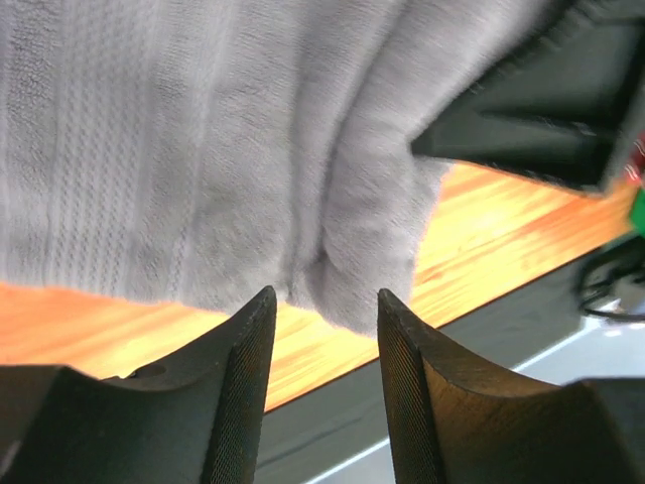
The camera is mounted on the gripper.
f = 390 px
Q1. Please give distance of pixel (382, 18) from pixel (442, 227).
1) 0.155 m
2) 0.286 m
A1. 1

Q2. Tell me the distance from the viewpoint to pixel (226, 243).
1) 0.297 m
2) 0.508 m
3) 0.871 m
4) 0.173 m
A2. 4

Q3. Assess if pixel (382, 18) is at a larger distance from the camera than pixel (442, 227).
1) No
2) Yes
A3. 1

Q4. What distance is there between pixel (75, 328) and pixel (438, 237)?
1) 0.222 m
2) 0.127 m
3) 0.386 m
4) 0.073 m
A4. 1

Q5. Distance of pixel (438, 237) from the lens?
1) 0.120 m
2) 0.270 m
3) 0.180 m
A5. 2

Q6. camera to pixel (223, 262) distance pls
1) 0.021 m
2) 0.042 m
3) 0.174 m
4) 0.086 m
A6. 3

Q7. camera to pixel (75, 328) distance pls
1) 0.197 m
2) 0.397 m
A7. 1

